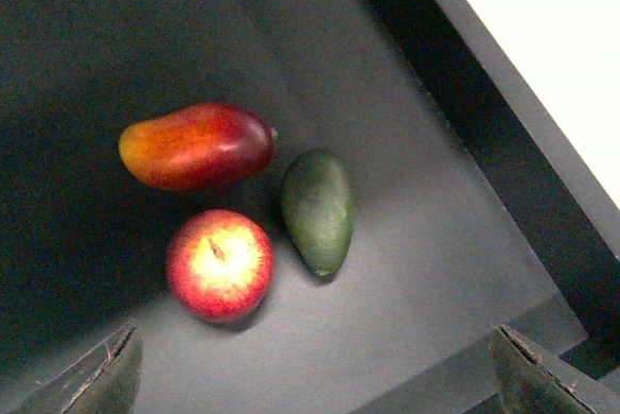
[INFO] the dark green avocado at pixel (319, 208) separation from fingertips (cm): 23.1
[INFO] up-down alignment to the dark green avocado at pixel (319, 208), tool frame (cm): down 6.9
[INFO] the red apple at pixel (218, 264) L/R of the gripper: left
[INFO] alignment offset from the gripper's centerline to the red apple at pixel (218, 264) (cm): left 4.9 / down 7.9
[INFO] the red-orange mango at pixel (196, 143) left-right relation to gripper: left
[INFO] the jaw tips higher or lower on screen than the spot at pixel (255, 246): lower
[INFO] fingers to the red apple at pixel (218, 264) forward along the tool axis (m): 0.154
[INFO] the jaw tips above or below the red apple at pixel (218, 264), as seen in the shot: below
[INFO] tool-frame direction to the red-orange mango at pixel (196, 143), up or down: down
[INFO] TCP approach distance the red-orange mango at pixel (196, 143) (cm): 23.9
